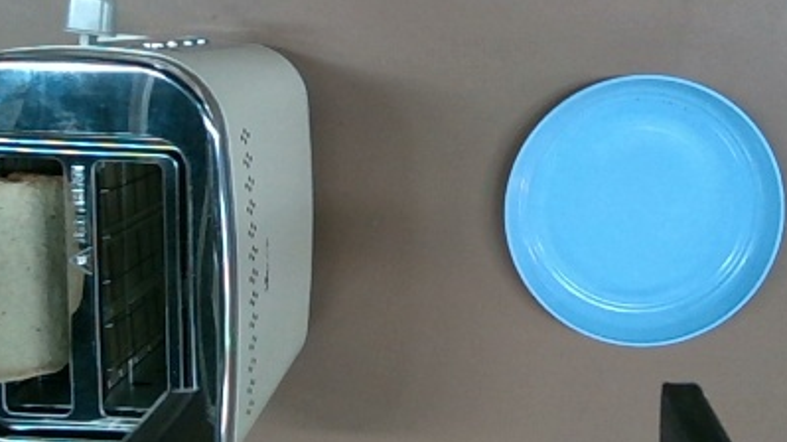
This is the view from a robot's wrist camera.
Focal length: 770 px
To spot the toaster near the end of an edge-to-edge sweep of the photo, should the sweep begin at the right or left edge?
right
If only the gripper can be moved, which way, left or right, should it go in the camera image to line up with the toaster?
left
